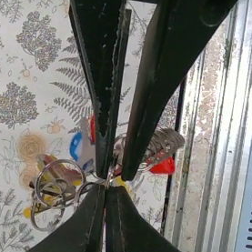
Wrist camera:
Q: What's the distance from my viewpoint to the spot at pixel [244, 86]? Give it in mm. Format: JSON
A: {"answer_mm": 436}
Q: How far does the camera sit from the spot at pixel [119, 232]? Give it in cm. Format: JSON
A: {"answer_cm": 8.9}
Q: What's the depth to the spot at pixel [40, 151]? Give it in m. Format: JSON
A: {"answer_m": 0.458}
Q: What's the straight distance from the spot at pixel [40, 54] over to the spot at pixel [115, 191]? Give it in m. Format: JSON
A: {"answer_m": 0.362}
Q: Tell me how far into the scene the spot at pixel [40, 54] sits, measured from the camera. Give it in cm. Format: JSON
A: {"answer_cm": 45.5}
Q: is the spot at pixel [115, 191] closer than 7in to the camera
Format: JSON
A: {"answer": true}
